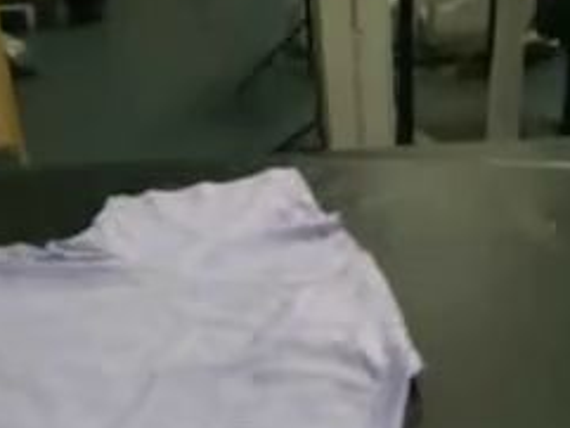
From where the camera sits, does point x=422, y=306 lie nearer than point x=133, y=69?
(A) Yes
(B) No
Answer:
(A) Yes
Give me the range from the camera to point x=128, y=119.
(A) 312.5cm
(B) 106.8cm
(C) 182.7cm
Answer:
(A) 312.5cm
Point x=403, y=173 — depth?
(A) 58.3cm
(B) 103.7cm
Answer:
(A) 58.3cm
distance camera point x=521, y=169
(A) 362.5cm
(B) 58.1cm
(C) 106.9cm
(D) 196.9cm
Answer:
(B) 58.1cm
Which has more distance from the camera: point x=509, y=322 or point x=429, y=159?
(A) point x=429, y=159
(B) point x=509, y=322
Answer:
(A) point x=429, y=159
